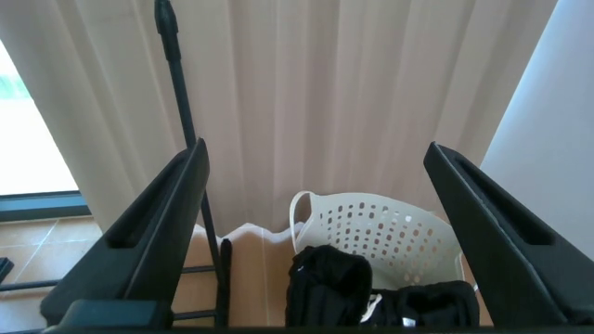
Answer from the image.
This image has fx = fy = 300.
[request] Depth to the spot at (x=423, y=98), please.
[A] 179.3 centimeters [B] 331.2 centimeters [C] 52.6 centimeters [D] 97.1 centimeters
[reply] D
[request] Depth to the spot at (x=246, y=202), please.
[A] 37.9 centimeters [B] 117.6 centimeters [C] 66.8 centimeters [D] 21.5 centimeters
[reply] B
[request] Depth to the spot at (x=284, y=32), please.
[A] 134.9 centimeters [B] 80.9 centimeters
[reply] B
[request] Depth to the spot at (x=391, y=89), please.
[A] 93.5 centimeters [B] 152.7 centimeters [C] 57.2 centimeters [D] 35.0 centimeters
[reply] A
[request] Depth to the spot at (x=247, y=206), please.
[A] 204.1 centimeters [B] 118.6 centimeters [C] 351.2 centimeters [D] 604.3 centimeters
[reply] B
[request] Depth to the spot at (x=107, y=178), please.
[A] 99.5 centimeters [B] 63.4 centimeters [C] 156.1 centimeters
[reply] A
